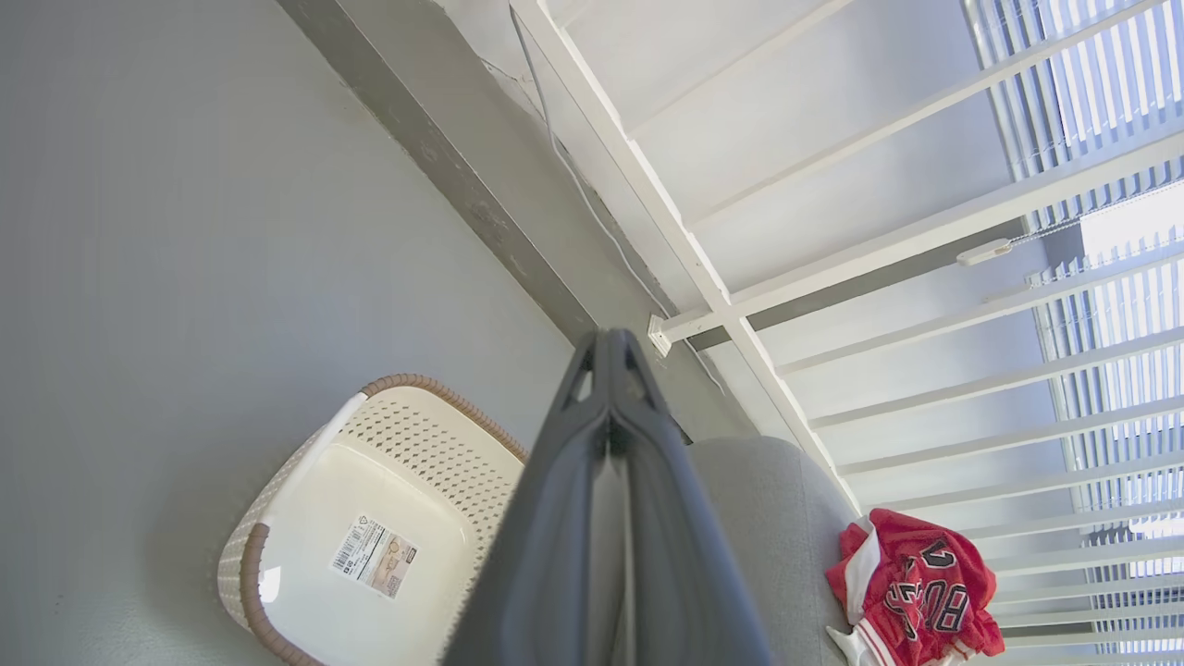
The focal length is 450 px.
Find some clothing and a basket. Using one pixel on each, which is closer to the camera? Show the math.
Clothing: pixel (910, 579), depth ≈ 50.1 cm
Basket: pixel (355, 548), depth ≈ 45.0 cm
Compare the depths: 45.0 < 50.1
Closer: basket
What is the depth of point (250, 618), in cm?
25.3
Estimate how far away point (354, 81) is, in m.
0.646
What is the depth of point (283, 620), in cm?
38.2
